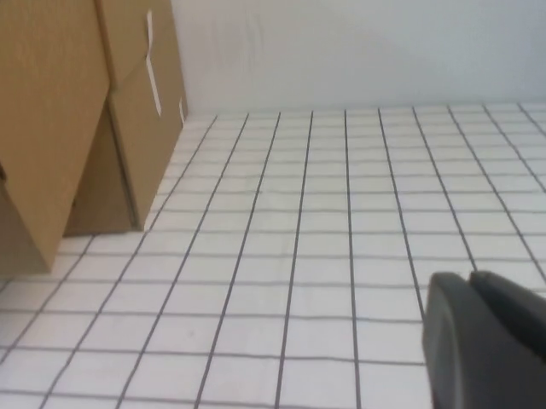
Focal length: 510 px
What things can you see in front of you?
I can see a white surface marked with dark lines, brown cardboard-like panels on the left, a pale wall at the back, and part of my dark gripper.
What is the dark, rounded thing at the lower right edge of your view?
It looks like part of your own gripper.
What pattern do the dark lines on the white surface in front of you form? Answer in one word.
Grid
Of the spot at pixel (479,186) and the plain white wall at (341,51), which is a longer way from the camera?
That would be the plain white wall at (341,51).
